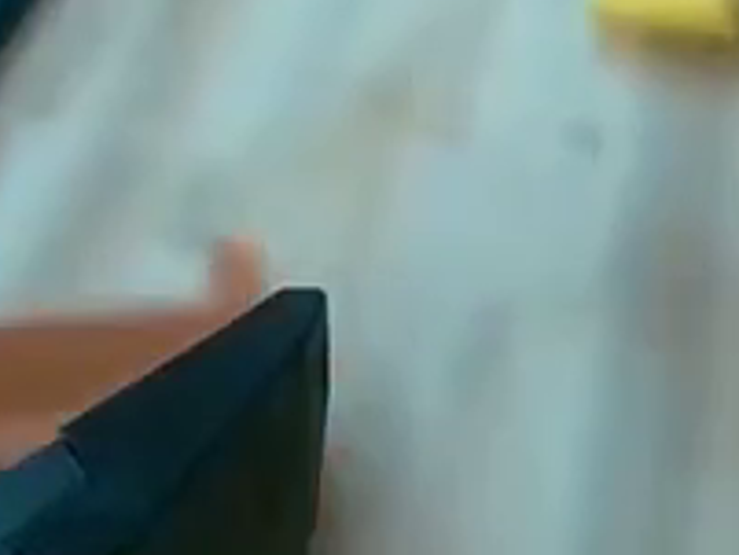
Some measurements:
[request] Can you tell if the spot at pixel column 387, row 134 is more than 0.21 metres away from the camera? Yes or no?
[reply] yes
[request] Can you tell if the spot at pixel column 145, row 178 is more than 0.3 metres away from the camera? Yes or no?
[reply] yes
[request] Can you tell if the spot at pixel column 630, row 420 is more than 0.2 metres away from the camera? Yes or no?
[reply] yes
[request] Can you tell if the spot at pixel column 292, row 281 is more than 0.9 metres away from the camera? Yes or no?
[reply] no
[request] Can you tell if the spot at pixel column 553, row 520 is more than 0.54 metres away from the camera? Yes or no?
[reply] no
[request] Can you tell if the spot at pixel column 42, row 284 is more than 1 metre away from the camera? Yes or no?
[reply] no
